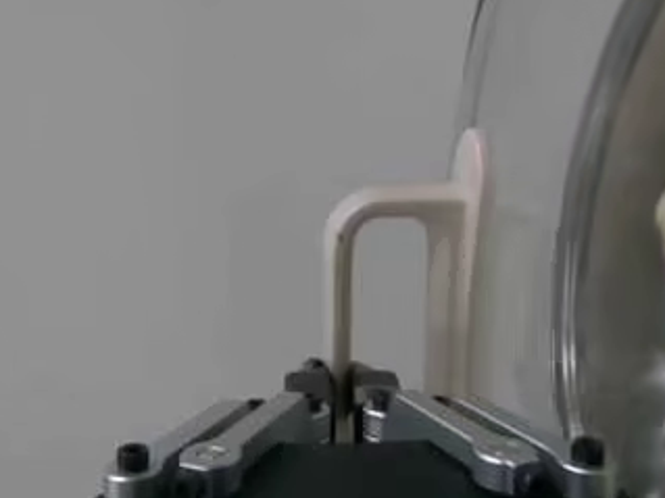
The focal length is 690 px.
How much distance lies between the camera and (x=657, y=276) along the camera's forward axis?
0.366 metres

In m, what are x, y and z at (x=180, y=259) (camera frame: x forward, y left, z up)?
(0.563, 0.126, -0.008)

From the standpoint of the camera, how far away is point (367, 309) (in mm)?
574

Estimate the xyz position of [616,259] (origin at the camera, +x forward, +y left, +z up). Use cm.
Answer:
(37.8, -15.3, -0.5)

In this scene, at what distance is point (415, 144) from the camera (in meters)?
0.546

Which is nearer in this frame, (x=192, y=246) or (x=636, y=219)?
(x=636, y=219)

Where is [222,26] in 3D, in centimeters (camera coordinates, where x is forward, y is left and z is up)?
(52.6, 8.7, 17.5)

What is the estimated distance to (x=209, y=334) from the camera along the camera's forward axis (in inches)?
22.72

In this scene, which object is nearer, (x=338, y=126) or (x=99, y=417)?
(x=338, y=126)

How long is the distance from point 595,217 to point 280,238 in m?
0.259

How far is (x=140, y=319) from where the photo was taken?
57.3 centimetres

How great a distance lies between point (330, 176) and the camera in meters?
0.551

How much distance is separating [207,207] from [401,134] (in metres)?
0.167

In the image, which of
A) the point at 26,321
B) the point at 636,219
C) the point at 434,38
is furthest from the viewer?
the point at 26,321

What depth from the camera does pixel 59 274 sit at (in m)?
0.562

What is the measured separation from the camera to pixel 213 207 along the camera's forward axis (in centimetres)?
55.5

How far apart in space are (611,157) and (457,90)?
0.190 metres

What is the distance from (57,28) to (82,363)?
27.7cm

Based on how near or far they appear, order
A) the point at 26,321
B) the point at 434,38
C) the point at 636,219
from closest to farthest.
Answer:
the point at 636,219
the point at 434,38
the point at 26,321

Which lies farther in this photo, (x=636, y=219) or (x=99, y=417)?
(x=99, y=417)

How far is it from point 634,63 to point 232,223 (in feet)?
1.059

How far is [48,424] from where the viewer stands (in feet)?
1.936

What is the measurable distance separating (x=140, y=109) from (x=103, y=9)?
0.082 metres
